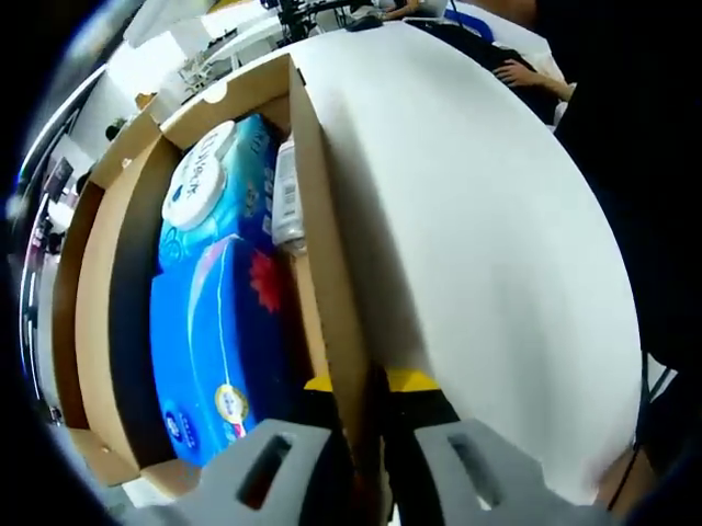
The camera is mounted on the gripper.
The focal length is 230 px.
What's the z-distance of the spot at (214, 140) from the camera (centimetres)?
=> around 14.3 cm
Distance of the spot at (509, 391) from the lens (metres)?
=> around 0.111 m
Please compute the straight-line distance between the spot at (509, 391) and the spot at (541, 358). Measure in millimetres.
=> around 32 mm
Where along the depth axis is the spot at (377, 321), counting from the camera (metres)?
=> around 0.141 m
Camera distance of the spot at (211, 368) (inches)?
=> around 3.4 in
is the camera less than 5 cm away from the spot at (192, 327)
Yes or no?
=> no
